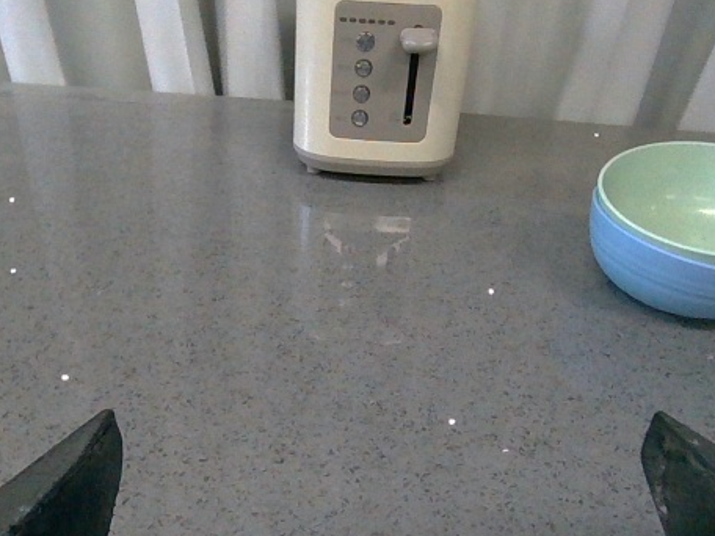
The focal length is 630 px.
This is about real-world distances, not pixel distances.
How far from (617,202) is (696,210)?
6.5 cm

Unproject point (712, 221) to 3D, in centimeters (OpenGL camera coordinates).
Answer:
(25.8, 3.3, -47.2)

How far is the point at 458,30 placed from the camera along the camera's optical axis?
0.525 metres

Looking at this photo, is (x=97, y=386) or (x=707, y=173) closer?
(x=97, y=386)

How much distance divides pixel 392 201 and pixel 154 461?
34.8 cm

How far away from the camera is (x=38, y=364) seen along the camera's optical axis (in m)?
0.339

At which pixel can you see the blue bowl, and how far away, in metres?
[670, 270], 0.383 metres

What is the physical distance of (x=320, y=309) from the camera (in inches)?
16.01

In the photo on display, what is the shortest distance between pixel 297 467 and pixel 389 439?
0.049m

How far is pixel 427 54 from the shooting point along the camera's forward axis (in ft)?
1.731

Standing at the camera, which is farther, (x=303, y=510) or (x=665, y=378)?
(x=665, y=378)

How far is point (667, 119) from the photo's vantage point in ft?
2.708

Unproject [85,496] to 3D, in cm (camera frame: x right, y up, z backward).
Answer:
(-3.7, -3.1, -8.2)

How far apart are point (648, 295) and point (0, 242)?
0.462 m

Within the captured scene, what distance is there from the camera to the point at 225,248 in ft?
1.554

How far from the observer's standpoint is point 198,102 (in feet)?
2.696

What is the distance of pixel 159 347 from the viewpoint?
0.361m

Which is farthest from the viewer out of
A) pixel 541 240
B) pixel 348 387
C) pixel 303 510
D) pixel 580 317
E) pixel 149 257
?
pixel 541 240
